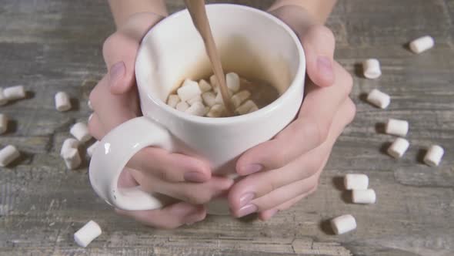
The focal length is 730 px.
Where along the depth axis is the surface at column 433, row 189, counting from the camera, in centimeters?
Roughly 44.9 centimeters.

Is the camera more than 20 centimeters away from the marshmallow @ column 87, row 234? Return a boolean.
true

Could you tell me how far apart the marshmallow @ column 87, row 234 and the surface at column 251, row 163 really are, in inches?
Looks like 4.8 inches.

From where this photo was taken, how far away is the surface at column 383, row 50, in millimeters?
Around 532 millimeters.

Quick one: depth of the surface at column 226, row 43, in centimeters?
It's about 41.0 centimeters away.

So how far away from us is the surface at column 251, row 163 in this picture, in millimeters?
About 361 millimeters from the camera.

